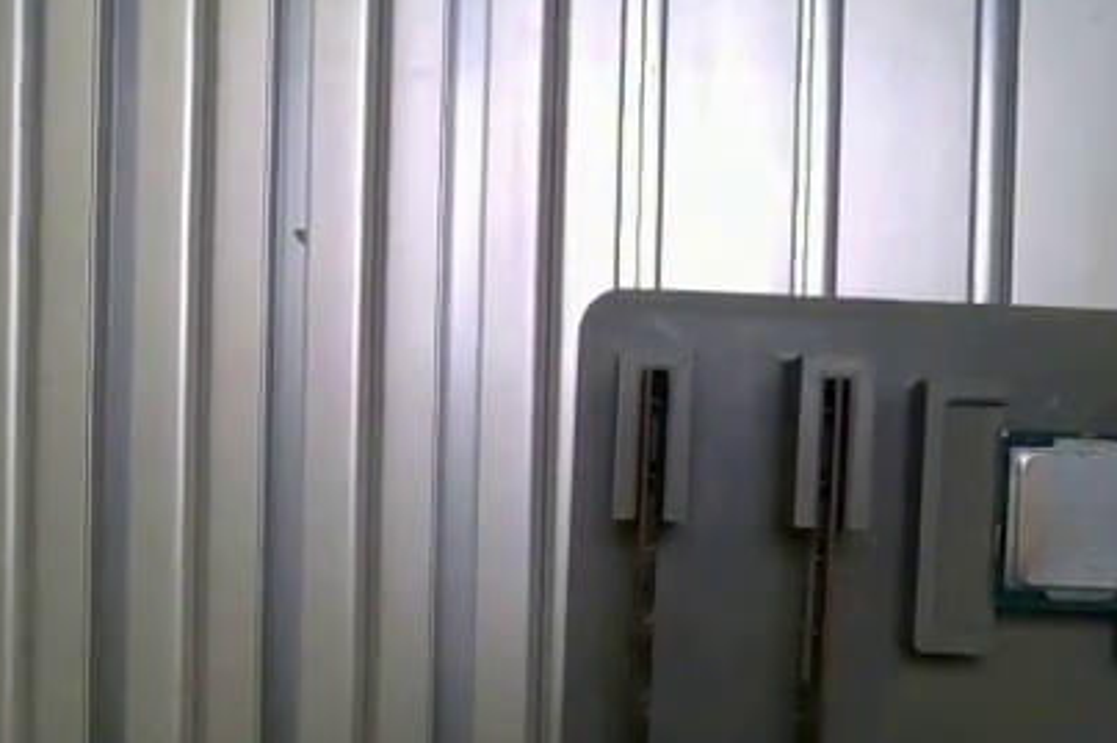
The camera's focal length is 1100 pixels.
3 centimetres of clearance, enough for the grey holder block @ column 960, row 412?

Yes

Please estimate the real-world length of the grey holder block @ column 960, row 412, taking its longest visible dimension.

Approx. 5.6 centimetres

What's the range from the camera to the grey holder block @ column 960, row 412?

Approx. 22.7 centimetres

